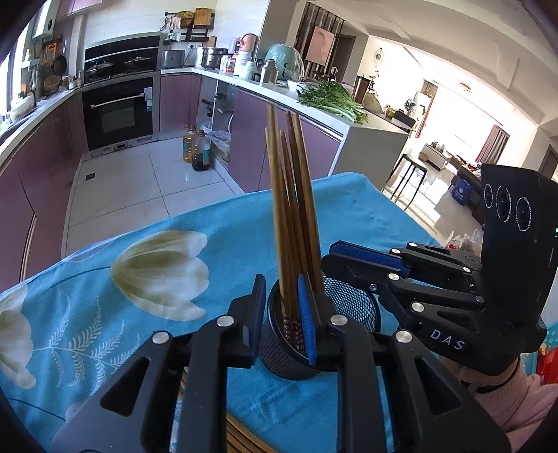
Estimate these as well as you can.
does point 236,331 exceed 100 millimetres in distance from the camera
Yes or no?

No.

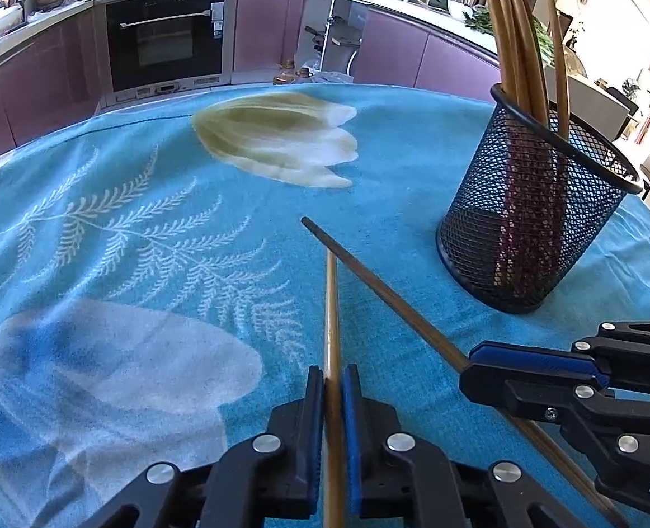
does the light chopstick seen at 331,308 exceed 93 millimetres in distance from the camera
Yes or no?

Yes.

